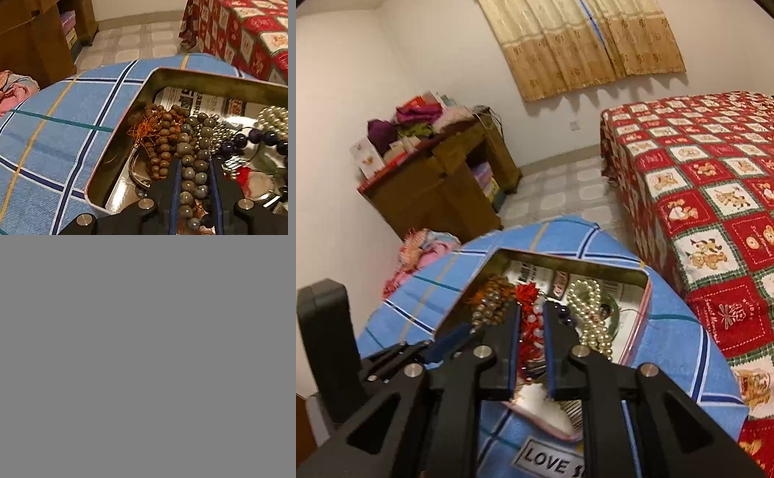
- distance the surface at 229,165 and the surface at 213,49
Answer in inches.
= 29
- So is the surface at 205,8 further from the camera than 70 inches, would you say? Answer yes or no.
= no
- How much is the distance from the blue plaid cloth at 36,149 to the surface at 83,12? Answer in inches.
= 66
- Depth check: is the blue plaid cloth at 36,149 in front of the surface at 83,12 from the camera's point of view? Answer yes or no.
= yes
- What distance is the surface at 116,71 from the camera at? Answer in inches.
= 12
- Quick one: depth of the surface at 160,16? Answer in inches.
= 75
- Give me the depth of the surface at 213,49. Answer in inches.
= 31
